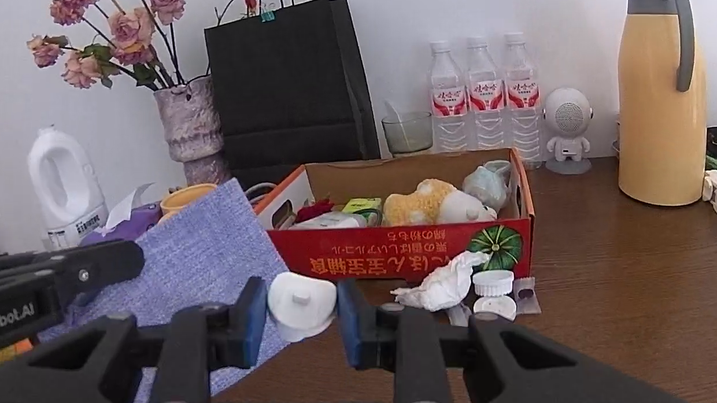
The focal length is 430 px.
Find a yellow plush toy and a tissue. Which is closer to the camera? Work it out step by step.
Yellow plush toy: at (417, 208), depth ≈ 50.7 cm
Tissue: at (446, 287), depth ≈ 36.8 cm
Depths: 36.8 < 50.7
Closer to the camera: tissue
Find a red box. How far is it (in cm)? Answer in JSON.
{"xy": [407, 252], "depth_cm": 42.7}
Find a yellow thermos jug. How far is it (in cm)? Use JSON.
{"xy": [661, 65], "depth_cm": 37.5}
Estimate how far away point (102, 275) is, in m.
0.172
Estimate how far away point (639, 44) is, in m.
0.402
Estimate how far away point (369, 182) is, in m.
0.658
